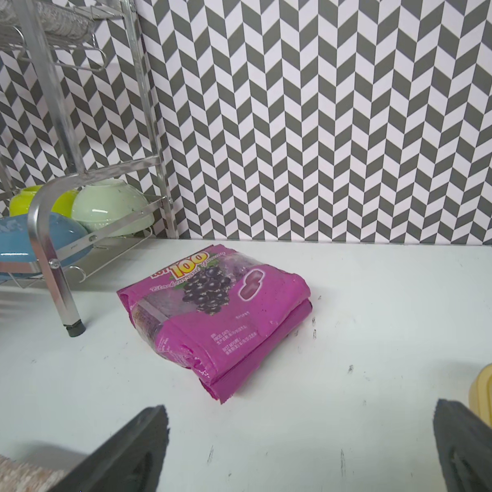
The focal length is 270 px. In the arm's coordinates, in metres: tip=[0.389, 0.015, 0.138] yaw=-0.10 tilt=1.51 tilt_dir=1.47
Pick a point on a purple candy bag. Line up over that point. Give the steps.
Purple candy bag: pixel (217, 311)
Spot straight below the gripper: below the picture
Gap right in the picture ≈ -0.062 m
Gap up in the picture ≈ 0.136 m
Picture right, in the arm's axes = (cos(yaw), sin(yaw)) = (cos(-0.10), sin(-0.10)) = (0.995, -0.100)
Picture up, in the arm's axes = (-sin(yaw), cos(yaw)) = (0.100, 0.995)
Move = gap right × picture right + gap up × picture up = -0.062 × (0.995, -0.100) + 0.136 × (0.100, 0.995) = (-0.048, 0.142) m
New position = tip + move = (0.389, 0.015) + (-0.048, 0.142) = (0.341, 0.157) m
Distance to move = √((-0.048)² + 0.142²) = 0.150 m
Already lined up (within 0.02 m)? 0.150 ≥ 0.02, so no
